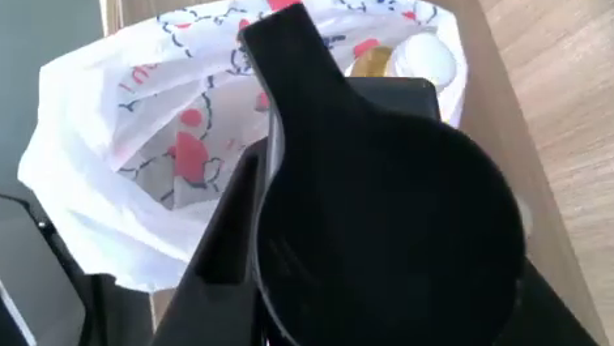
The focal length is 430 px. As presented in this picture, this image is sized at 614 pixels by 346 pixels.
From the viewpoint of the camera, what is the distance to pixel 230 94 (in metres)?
0.380

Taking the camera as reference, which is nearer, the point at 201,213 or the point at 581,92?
the point at 201,213

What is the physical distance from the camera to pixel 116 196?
0.261 metres

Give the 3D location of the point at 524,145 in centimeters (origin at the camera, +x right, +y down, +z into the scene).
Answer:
(27.5, -3.5, 53.8)

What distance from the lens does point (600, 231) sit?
0.465 metres

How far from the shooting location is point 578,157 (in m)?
0.485

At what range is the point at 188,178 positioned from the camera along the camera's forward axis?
14.14 inches

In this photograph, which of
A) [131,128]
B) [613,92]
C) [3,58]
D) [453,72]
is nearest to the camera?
[453,72]

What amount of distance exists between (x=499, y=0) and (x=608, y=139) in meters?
0.238

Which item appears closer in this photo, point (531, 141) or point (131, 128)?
point (131, 128)

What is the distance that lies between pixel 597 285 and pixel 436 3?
396 millimetres

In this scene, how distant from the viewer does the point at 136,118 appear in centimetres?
34.8

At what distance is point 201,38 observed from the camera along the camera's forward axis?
268mm

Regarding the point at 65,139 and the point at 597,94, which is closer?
the point at 65,139

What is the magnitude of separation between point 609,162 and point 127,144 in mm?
483

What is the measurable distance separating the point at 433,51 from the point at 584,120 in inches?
12.14

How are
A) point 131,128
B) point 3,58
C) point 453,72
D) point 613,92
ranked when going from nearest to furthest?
1. point 453,72
2. point 131,128
3. point 613,92
4. point 3,58

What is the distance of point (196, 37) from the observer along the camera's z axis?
0.264 metres

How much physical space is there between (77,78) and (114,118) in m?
0.063

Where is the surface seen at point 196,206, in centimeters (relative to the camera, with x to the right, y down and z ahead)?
(-8.8, 2.7, 33.7)

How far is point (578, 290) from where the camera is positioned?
18.89 inches

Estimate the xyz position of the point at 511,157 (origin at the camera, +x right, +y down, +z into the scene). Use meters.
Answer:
(0.251, -0.020, 0.522)

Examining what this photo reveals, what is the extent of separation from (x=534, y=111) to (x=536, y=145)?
42 mm
